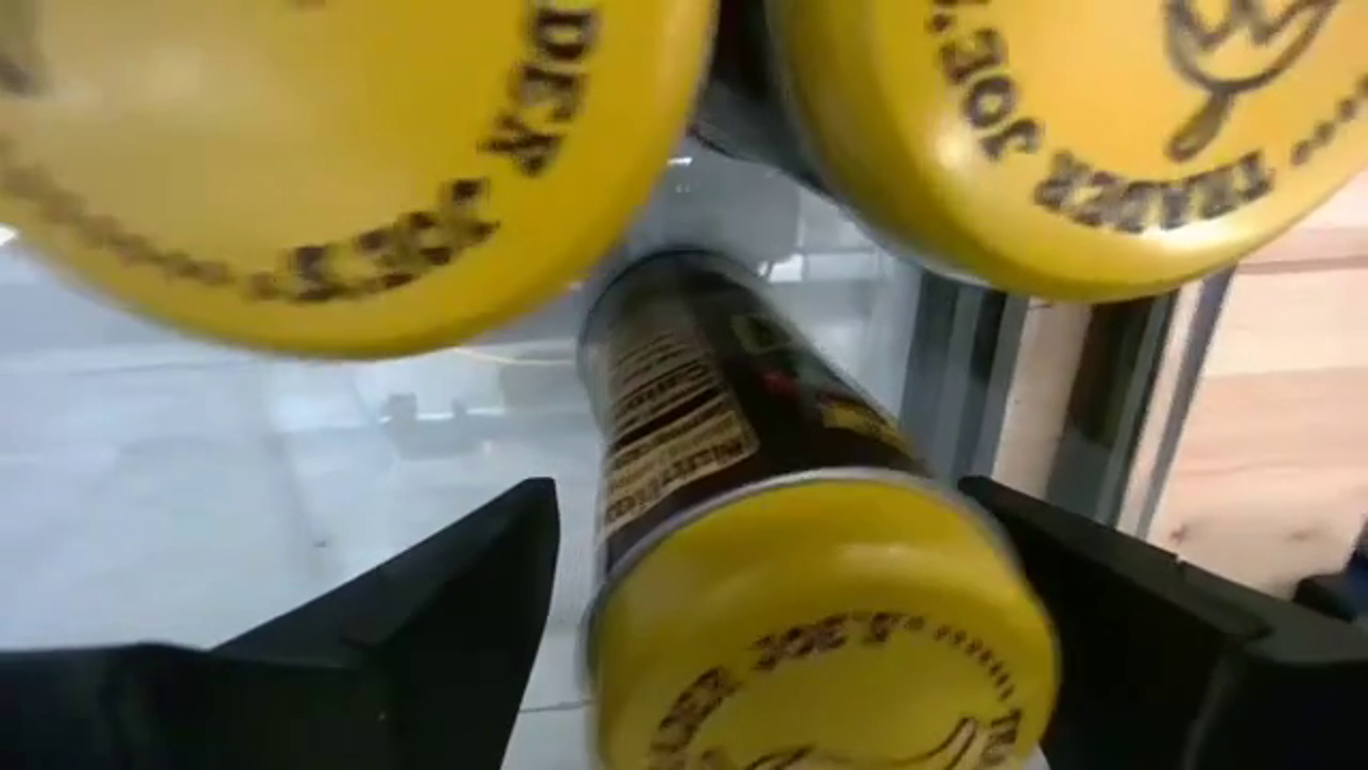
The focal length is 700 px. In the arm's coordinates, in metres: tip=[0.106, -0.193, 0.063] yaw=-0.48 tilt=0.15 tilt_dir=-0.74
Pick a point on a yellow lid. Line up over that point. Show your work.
Yellow lid: at (330, 174)
Where the gripper would land: (760, 506)
Offset right in the image ≈ -0.040 m
Offset up in the image ≈ 0.055 m
Image right, in the arm's axes = (cos(yaw), sin(yaw)) = (cos(-0.48), sin(-0.48)) = (0.887, -0.462)
Image up, in the arm's axes = (-sin(yaw), cos(yaw)) = (0.462, 0.887)
Move = offset right × image right + offset up × image up = -0.040 × (0.887, -0.462) + 0.055 × (0.462, 0.887) = (-0.010, 0.067) m
New position = tip + move = (0.106, -0.193) + (-0.010, 0.067) = (0.096, -0.126) m
Distance to move = √((-0.010)² + 0.067²) = 0.068 m
Already lined up (within 0.02 m)? 0.068 ≥ 0.02, so no
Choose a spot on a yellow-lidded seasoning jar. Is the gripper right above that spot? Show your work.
Yellow-lidded seasoning jar: at (819, 634)
Where the gripper would land: (760, 506)
Offset right in the image ≈ -0.007 m (measured parallel to the ground, though from here the point appears right of the landing spot)
Offset up in the image ≈ 0.015 m (measured parallel to the ground, though from here the point appears below the landing spot)
Image right, in the arm's axes = (cos(yaw), sin(yaw)) = (cos(-0.48), sin(-0.48)) = (0.887, -0.462)
Image up, in the arm's axes = (-sin(yaw), cos(yaw)) = (0.462, 0.887)
Move = offset right × image right + offset up × image up = -0.007 × (0.887, -0.462) + 0.015 × (0.462, 0.887) = (0.001, 0.017) m
New position = tip + move = (0.106, -0.193) + (0.001, 0.017) = (0.107, -0.176) m
Distance to move = √(0.001² + 0.017²) = 0.017 m
Lined up (within 0.02 m)? 0.017 < 0.02, so yes
